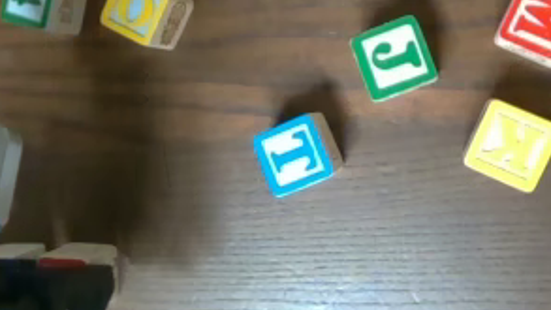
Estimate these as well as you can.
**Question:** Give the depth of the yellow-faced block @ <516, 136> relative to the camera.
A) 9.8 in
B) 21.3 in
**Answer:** A) 9.8 in

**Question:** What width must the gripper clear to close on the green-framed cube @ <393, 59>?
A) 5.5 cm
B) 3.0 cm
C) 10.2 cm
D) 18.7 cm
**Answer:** B) 3.0 cm

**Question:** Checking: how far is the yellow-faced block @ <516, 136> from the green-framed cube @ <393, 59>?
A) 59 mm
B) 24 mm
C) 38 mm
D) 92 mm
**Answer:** A) 59 mm

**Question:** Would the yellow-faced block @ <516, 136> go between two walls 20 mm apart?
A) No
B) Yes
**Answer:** A) No

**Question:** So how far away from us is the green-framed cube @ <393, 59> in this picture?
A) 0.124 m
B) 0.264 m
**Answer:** B) 0.264 m

